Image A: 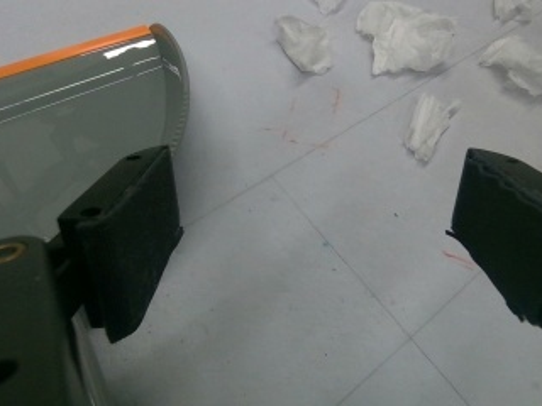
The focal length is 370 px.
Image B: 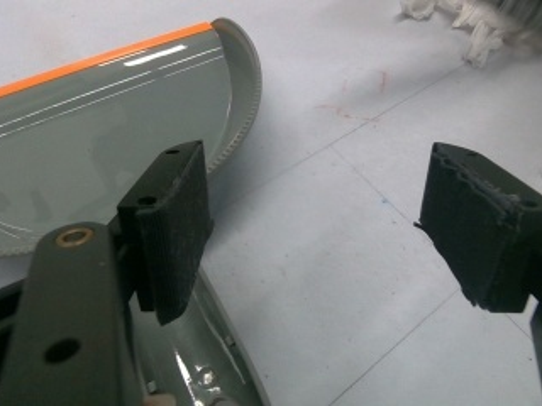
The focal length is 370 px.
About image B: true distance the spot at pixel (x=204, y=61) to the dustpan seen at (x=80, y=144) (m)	0.09
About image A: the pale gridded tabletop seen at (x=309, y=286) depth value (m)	0.15
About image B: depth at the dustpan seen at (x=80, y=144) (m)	0.20
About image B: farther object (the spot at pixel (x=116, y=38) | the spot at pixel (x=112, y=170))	spot at pixel (x=116, y=38)
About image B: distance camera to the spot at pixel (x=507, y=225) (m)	0.07
